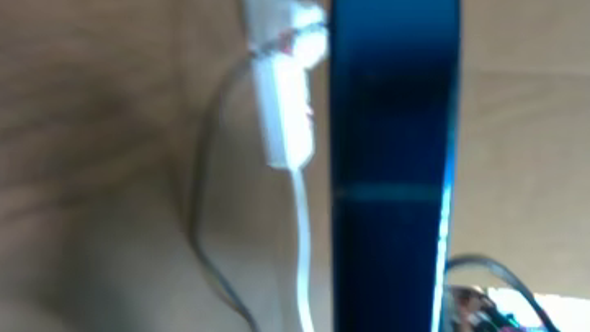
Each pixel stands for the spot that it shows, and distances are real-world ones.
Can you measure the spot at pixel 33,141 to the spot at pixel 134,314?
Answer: roughly 0.132 m
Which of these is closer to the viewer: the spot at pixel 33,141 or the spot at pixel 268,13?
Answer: Closer: the spot at pixel 33,141
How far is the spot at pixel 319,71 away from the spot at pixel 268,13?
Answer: The distance is about 0.199 m.
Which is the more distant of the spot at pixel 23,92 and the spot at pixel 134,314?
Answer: The farther one is the spot at pixel 134,314.
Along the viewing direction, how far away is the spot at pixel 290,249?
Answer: About 0.582 m from the camera.
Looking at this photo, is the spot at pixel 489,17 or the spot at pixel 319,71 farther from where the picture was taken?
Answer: The spot at pixel 489,17 is the more distant one.
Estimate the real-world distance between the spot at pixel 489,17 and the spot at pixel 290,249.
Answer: The distance is about 0.493 m.
